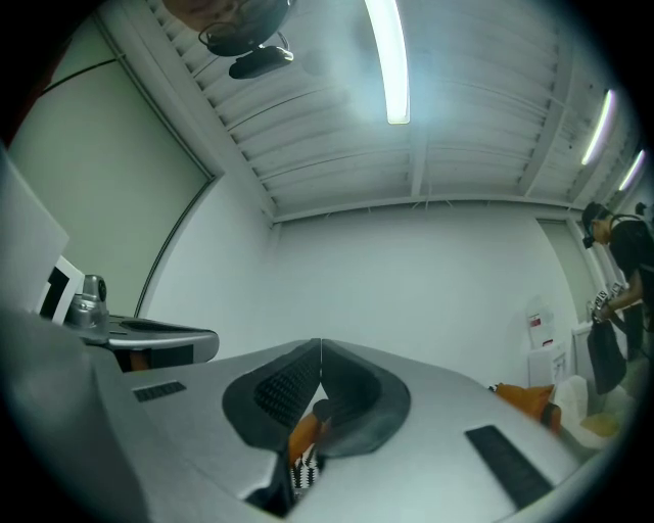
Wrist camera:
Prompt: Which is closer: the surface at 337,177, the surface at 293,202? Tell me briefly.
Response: It's the surface at 337,177.

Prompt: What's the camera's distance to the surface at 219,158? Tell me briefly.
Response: 1.22 meters from the camera.

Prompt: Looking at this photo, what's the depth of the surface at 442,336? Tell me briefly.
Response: Close to 1.07 meters.

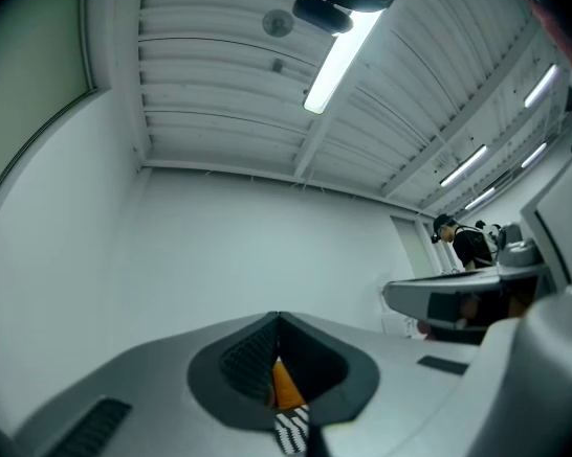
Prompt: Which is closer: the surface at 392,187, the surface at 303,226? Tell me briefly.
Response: It's the surface at 303,226.

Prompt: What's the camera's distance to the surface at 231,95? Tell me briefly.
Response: 1.24 meters from the camera.

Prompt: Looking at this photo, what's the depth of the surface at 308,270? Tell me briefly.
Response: Close to 1.67 meters.

